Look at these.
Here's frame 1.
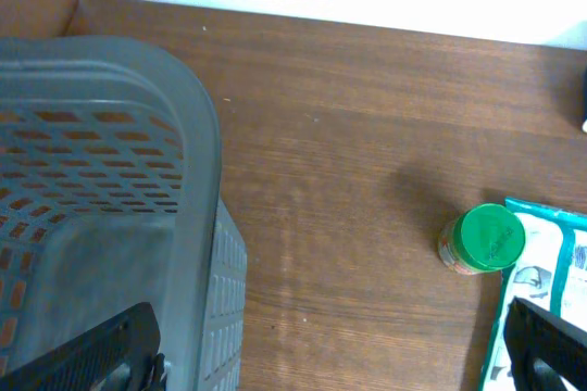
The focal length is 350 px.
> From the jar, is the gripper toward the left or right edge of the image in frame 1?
left
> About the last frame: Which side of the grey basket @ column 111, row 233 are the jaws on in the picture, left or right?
right
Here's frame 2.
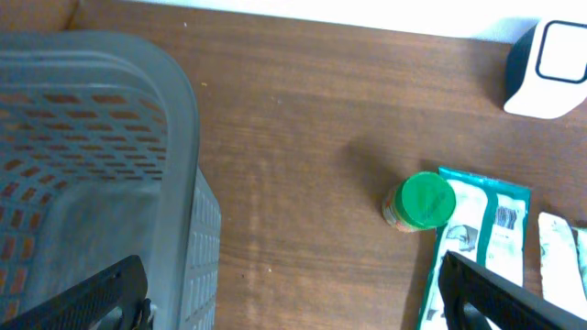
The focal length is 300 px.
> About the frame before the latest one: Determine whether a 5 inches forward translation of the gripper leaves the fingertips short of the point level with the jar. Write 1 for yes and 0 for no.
1
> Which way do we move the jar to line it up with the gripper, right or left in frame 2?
left
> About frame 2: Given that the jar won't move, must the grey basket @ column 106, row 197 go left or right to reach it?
right
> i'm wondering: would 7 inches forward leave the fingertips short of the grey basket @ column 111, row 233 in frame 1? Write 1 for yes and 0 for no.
1
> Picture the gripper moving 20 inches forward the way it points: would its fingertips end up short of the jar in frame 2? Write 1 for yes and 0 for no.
0
